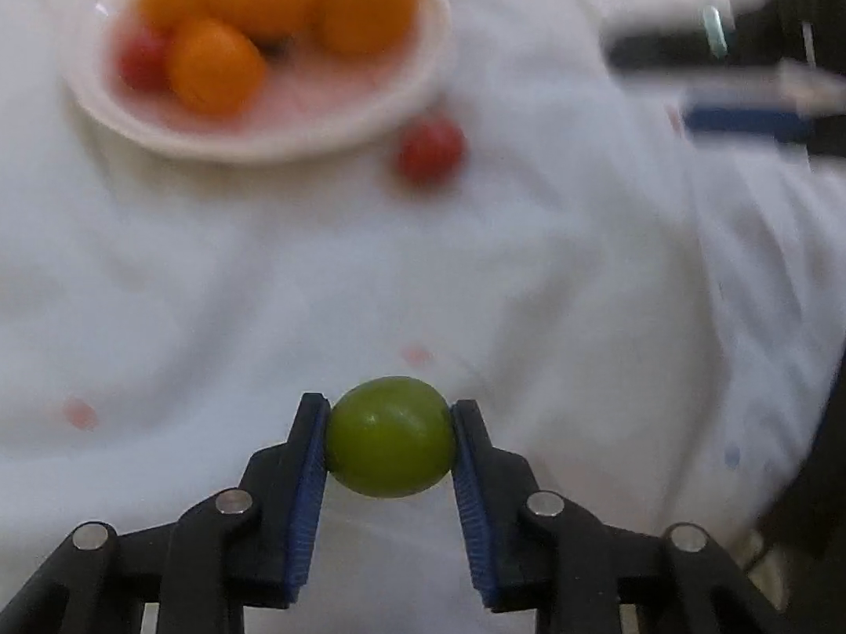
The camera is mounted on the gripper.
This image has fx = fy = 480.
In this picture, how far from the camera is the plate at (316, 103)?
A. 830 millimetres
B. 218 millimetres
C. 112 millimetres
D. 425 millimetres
B
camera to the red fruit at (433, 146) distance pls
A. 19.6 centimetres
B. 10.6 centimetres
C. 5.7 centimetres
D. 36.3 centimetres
A
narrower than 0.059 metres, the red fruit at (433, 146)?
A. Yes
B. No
A
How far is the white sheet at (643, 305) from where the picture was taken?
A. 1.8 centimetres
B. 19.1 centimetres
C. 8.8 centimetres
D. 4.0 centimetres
B
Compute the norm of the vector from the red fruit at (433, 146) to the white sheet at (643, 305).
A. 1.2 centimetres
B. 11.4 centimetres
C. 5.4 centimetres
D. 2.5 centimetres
B
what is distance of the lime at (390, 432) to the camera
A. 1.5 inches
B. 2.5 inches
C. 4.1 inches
C
